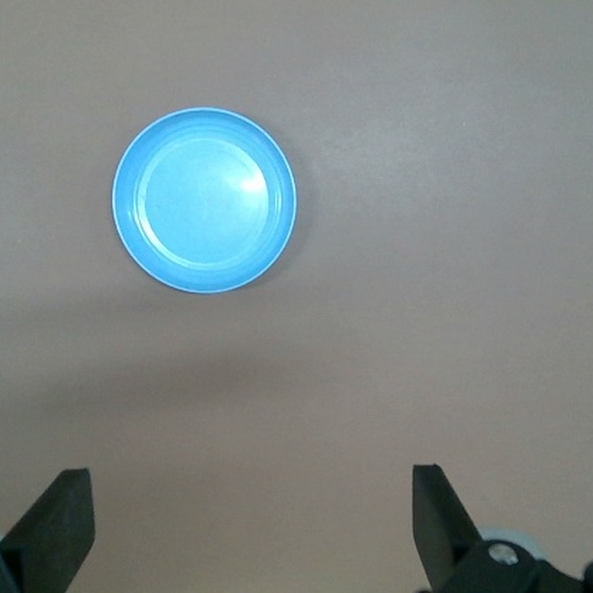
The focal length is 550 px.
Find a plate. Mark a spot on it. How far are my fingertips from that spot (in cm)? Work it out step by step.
Where the fingertips would meet: at (252, 475), depth ≈ 16.4 cm
Plate: at (205, 197), depth ≈ 59.4 cm
Ahead = object depth − fingertip depth = 59.4 − 16.4 = 43.0 cm
Right of the fingertips ≈ -8.0 cm
Down from the fingertips ≈ -14.7 cm
Straight-line distance = √(ahead² + right² + down²) = √(43.0² + (-8.0)² + (-14.7)²) = 46.1 cm
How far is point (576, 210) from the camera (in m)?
0.604
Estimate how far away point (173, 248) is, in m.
0.600
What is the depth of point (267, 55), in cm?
58.5
